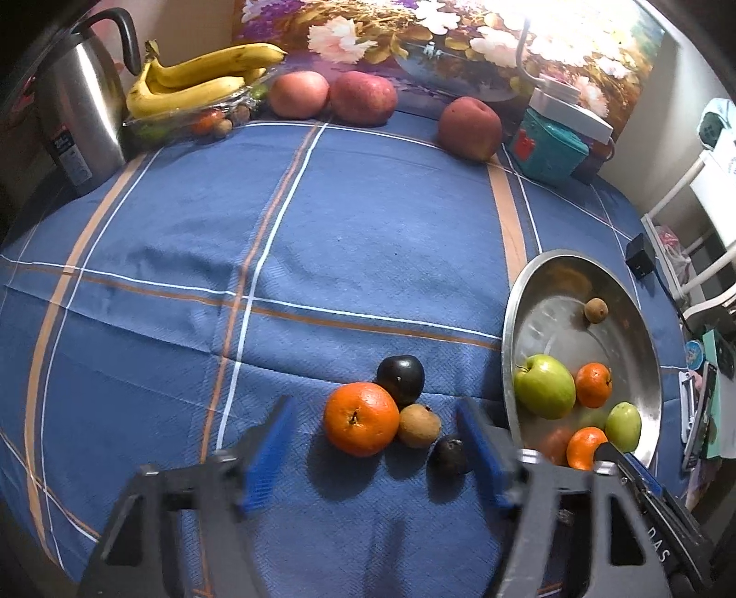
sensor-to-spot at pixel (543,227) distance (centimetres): 25.1
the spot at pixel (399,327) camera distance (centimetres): 18.4
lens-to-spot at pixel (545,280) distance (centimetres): 20.3
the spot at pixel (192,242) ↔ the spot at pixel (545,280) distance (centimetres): 28.8
